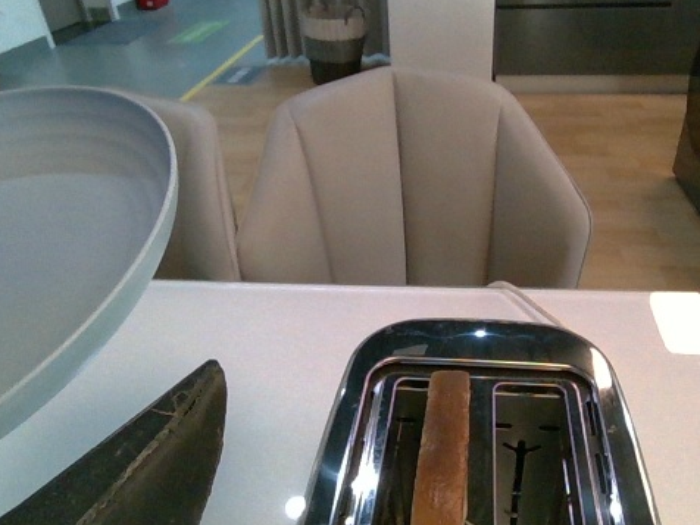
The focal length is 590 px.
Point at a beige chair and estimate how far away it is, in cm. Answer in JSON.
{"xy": [411, 183], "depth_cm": 87.7}
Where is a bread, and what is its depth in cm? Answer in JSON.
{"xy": [440, 481], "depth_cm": 20.7}
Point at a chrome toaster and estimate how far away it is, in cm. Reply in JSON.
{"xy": [608, 481], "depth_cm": 25.6}
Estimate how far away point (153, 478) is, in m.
0.076
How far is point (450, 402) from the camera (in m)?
0.238
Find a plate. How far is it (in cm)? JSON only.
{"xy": [50, 233], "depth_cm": 24.8}
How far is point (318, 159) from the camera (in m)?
0.827
